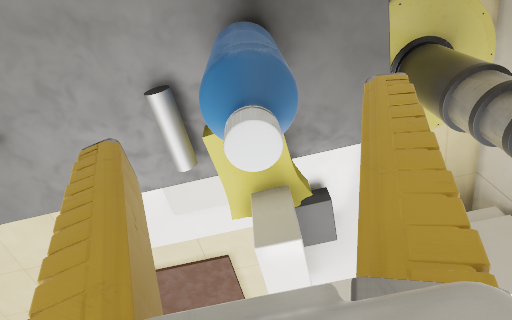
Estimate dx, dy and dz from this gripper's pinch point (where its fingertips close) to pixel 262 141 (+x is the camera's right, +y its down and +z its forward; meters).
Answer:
(0.009, 0.005, 0.004)

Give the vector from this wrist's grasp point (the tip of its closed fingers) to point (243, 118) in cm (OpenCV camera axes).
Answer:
(-0.1, -0.7, 0.0)

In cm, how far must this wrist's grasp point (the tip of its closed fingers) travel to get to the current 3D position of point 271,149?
1.8

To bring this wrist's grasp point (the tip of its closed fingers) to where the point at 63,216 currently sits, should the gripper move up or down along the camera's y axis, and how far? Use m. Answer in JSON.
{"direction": "down", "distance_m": 0.033}

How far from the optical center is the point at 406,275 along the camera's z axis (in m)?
0.061

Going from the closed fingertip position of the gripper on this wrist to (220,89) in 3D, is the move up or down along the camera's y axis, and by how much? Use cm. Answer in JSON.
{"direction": "up", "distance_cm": 3.0}

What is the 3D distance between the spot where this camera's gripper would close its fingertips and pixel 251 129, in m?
0.004

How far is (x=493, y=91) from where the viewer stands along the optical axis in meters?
0.641

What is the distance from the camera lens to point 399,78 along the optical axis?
14.3cm

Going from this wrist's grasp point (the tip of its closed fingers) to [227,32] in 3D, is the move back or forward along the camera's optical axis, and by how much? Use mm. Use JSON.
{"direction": "forward", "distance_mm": 135}

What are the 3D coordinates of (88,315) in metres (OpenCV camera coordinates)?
(-0.036, 0.033, 0.070)

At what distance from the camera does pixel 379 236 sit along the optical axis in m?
0.071

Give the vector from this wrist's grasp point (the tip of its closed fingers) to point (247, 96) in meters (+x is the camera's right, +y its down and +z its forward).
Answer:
(0.001, -0.024, 0.029)

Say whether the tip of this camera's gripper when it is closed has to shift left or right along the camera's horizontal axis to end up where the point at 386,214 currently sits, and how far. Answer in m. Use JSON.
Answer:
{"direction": "right", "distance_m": 0.036}

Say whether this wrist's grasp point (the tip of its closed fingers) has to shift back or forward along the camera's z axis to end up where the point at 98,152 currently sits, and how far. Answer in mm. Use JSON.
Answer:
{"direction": "back", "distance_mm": 18}

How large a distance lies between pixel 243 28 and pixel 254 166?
0.565ft

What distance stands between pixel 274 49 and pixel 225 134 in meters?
0.109

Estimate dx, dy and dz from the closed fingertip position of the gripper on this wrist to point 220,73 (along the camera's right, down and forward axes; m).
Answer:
(-0.017, -0.042, 0.043)

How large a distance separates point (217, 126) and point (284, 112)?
45 mm

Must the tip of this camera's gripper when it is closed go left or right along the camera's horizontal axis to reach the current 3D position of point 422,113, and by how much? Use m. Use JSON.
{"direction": "right", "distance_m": 0.062}
